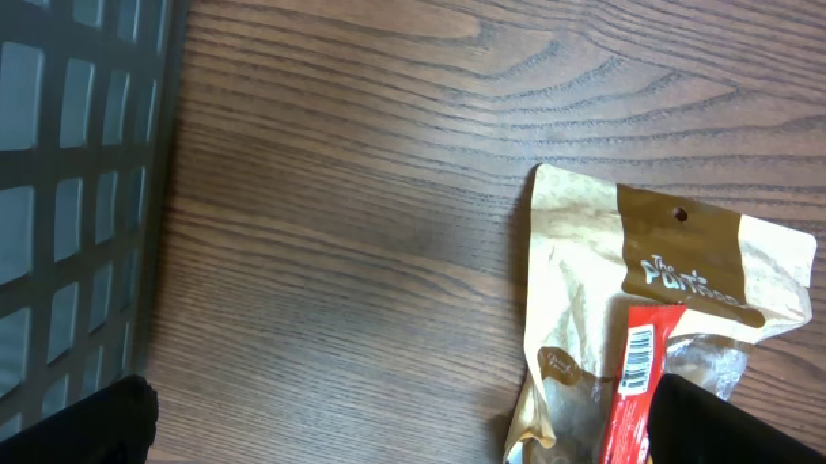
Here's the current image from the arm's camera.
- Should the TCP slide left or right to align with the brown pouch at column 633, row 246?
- Easy: right.
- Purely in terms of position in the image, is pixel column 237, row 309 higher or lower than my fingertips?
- Pixel column 237, row 309 is higher in the image.
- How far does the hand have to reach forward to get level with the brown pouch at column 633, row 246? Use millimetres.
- About 119 millimetres, forward only.
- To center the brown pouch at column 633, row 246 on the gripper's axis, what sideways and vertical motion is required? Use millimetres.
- The in-plane displacement from the gripper axis to the brown pouch at column 633, row 246 amounts to 116 millimetres right and 21 millimetres down.
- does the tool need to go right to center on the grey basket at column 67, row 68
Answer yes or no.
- no
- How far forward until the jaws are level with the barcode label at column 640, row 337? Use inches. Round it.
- 3 inches.
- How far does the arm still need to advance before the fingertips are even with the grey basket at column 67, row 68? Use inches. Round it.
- About 3 inches, forward only.
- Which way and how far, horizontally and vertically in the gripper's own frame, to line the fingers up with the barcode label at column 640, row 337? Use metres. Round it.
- It's 0.11 metres right and 0.05 metres down in the gripper's frame.
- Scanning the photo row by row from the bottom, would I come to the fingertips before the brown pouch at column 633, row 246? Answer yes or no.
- Yes.
